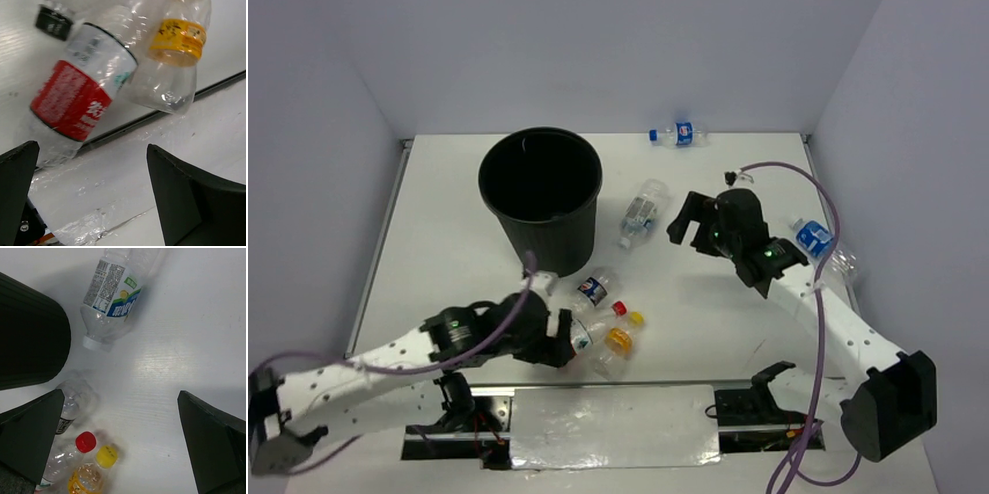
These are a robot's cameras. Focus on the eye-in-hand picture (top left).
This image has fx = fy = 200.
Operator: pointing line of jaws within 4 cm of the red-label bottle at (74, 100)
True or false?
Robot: true
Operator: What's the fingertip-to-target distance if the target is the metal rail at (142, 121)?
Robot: about 12.7 cm
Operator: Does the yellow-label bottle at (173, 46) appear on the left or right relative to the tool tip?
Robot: right
